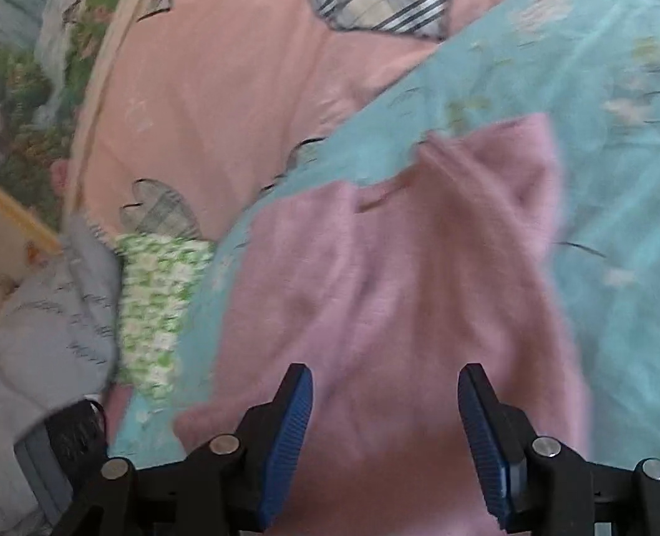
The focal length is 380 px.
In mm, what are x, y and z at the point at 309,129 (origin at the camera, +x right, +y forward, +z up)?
(-31, 497, 187)

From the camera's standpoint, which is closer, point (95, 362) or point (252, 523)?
point (252, 523)

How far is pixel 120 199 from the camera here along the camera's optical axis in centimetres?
67.4

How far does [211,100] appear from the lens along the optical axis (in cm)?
47.3

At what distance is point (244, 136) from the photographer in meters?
0.513

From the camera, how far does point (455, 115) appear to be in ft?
0.963

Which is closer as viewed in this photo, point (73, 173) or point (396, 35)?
point (396, 35)

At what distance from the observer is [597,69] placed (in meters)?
0.177

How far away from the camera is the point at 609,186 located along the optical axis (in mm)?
156

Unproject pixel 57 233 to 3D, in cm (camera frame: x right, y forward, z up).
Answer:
(-111.1, 125.4, 14.1)

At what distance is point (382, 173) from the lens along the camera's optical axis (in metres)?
0.351

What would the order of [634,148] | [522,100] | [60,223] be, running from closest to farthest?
[634,148] → [522,100] → [60,223]

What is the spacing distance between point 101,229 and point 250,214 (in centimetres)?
42.7

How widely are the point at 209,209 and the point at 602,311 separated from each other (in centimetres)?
62.0

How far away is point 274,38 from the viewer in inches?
15.76

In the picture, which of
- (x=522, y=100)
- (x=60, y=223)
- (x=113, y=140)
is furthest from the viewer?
(x=60, y=223)

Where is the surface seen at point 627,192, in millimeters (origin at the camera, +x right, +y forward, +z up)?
(146, 145, 39)

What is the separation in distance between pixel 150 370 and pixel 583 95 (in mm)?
790

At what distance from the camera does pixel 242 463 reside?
0.076m

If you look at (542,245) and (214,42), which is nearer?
(542,245)

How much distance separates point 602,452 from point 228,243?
0.618m

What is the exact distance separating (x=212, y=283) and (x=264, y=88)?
33.5 cm
